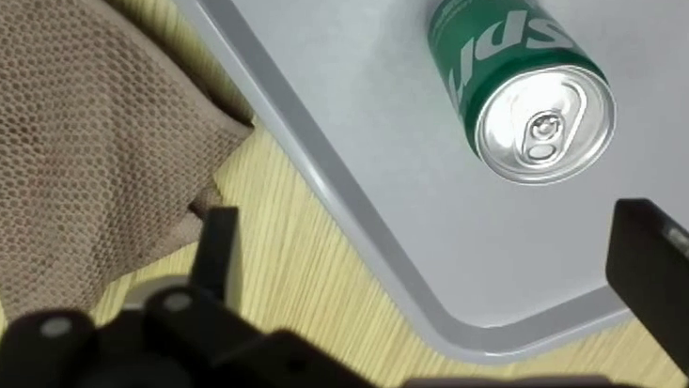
Depth-wise, which is further back, pixel (597, 247) or the crumpled brown cloth at (56, 122)? Use a full sentence.
Out of pixel (597, 247) and the crumpled brown cloth at (56, 122), the one further from the camera is pixel (597, 247).
Determine the distance from the grey tray at (337, 57) to the crumpled brown cloth at (56, 122). Report lengths in millimeters. Use a full sentence.
Measured point to point, the grey tray at (337, 57) and the crumpled brown cloth at (56, 122) are 148 mm apart.
How far away from the viewer does the green Sprite can at (515, 82) sit? Report lengths in millimeters. Use a full sentence.
The camera sees the green Sprite can at (515, 82) at a depth of 258 mm.
From where this photo was taken, how far away is pixel (265, 322)? Report lengths in millimeters. Tell me briefly.
The depth of pixel (265, 322) is 464 mm.
Which one is closer up, pixel (275, 313) or the grey tray at (337, 57)? Use a full sentence.
Of pixel (275, 313) and the grey tray at (337, 57), nearest the camera position is the grey tray at (337, 57).
Which has the lower depth value, pixel (493, 324) or pixel (649, 94)? Use a full sentence.
Of pixel (649, 94) and pixel (493, 324), the one nearer the lens is pixel (649, 94).
